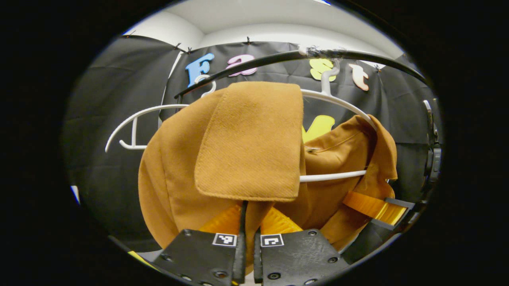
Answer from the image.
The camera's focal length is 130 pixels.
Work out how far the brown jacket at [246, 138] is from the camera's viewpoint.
approximately 67 mm
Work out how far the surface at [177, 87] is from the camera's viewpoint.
approximately 675 mm
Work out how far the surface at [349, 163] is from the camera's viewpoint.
approximately 126 mm
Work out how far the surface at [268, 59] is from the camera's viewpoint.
approximately 130 mm
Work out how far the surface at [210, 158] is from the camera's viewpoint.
approximately 62 mm
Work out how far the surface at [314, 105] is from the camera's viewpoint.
approximately 579 mm
